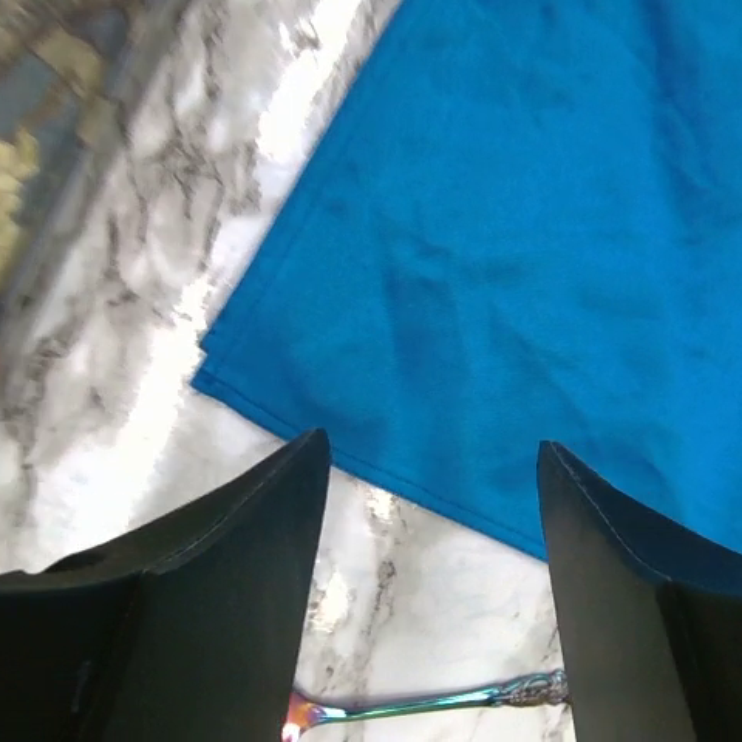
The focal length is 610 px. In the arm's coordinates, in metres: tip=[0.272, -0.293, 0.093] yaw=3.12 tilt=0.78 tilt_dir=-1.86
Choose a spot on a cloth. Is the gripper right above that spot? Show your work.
Cloth: at (633, 232)
Where the gripper would land: (387, 405)
Offset right in the picture ~ 0.093 m
Offset up in the picture ~ 0.062 m
Picture right, in the arm's axes = (cos(yaw), sin(yaw)) = (cos(3.12), sin(3.12)) = (-1.000, 0.022)
Picture up, in the arm's axes = (-sin(yaw), cos(yaw)) = (-0.022, -1.000)
Move = offset right * picture right + offset up * picture up = 0.093 * (-1.000, 0.022) + 0.062 * (-0.022, -1.000) = (-0.094, -0.060) m
Goal = tip + move = (0.272, -0.293) + (-0.094, -0.060) = (0.178, -0.353) m
Length of the move = sqrt((-0.094)**2 + (-0.060)**2) = 0.112 m
Lined up (within 0.02 m)? 0.112 >= 0.02, so no
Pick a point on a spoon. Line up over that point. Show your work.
Spoon: at (537, 688)
Where the gripper would land: (387, 405)
Offset right in the picture ~ 0.064 m
Offset up in the picture ~ -0.129 m
Picture right, in the arm's axes = (cos(yaw), sin(yaw)) = (cos(3.12), sin(3.12)) = (-1.000, 0.022)
Picture up, in the arm's axes = (-sin(yaw), cos(yaw)) = (-0.022, -1.000)
Move = offset right * picture right + offset up * picture up = 0.064 * (-1.000, 0.022) + (-0.129) * (-0.022, -1.000) = (-0.061, 0.130) m
Goal = tip + move = (0.272, -0.293) + (-0.061, 0.130) = (0.211, -0.163) m
Length of the move = sqrt((-0.061)**2 + 0.130**2) = 0.144 m
Lined up already (within 0.02 m)? 0.144 >= 0.02, so no
